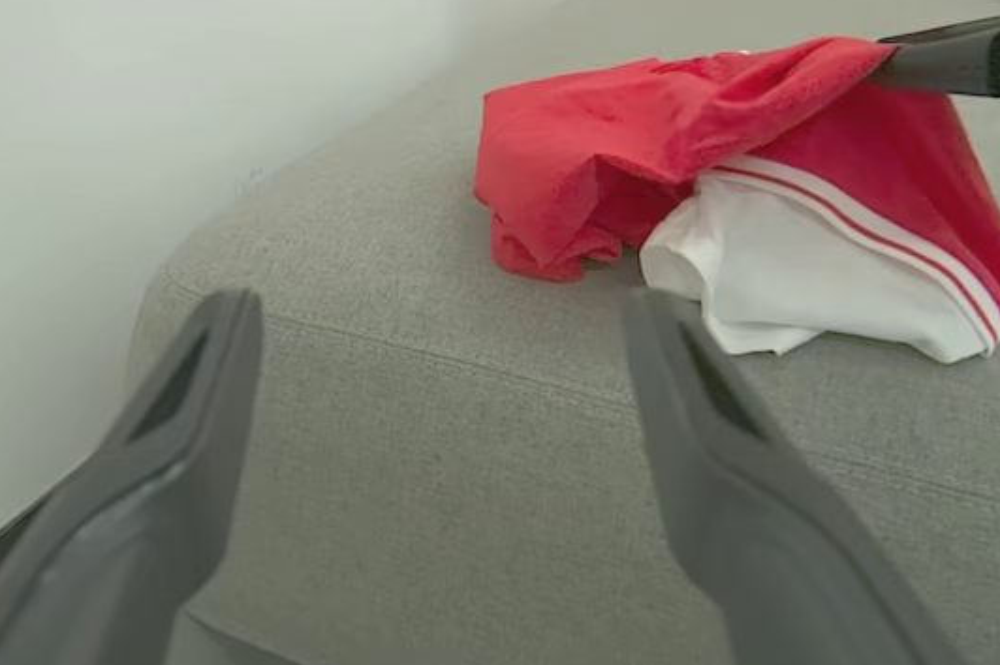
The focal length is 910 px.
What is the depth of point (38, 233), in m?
0.739
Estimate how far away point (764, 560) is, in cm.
7.3
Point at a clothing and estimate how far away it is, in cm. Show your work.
Pixel: (790, 181)
Opposite edges: (476, 180), (994, 203)
Span in the image = √((994 − 476)² + (203 − 180)²) = 519 px
True span ≈ 24.1 cm
Distance = focal length × true span / span in the image = 910 × 24.1 / 519 = 42.3 cm
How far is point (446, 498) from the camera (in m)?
0.440
